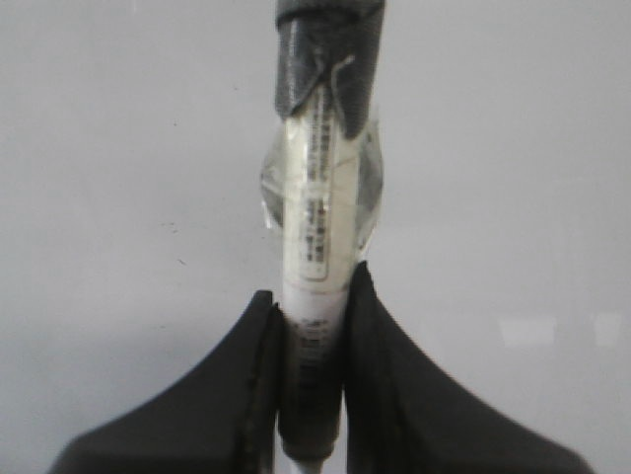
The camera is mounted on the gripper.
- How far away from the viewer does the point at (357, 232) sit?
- The camera is 4.1 inches from the point at (357, 232).
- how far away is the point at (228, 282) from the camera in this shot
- That's 9.9 inches.
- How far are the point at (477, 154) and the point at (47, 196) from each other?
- It's about 8.1 inches.
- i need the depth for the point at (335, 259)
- Its depth is about 4.0 inches.
